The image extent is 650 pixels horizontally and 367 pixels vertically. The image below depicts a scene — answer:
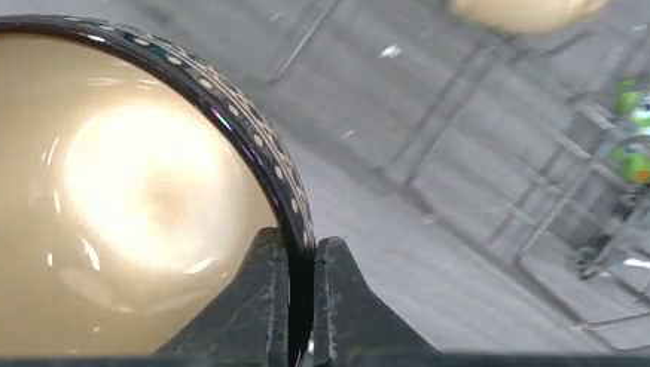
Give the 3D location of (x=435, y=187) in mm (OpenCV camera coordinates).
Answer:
(77, 3, 454)

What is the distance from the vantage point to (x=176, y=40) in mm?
448

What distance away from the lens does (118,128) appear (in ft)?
0.57

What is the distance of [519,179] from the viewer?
17.76 inches

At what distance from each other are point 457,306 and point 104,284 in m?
0.32

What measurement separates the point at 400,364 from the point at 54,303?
0.549 ft

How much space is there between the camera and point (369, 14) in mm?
442

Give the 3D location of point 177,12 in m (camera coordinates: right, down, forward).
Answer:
(-0.103, -0.119, 0.446)

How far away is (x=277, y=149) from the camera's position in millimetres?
132

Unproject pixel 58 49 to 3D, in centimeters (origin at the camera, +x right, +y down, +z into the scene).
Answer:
(-5.9, -3.0, 14.1)

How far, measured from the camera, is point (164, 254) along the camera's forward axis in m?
0.19

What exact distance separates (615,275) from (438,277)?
0.409 ft

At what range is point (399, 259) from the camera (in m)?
0.46

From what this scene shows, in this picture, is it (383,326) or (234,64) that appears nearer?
(383,326)

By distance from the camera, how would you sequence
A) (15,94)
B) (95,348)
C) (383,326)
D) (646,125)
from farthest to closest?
(646,125)
(95,348)
(15,94)
(383,326)

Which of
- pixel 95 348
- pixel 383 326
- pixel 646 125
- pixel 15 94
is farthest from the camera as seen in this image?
pixel 646 125

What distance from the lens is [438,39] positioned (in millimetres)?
443

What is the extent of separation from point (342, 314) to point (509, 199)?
379 mm

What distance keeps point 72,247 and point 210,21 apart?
0.29 m

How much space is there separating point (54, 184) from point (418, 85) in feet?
1.02

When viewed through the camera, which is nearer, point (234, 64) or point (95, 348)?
point (95, 348)

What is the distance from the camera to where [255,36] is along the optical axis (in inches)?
17.57
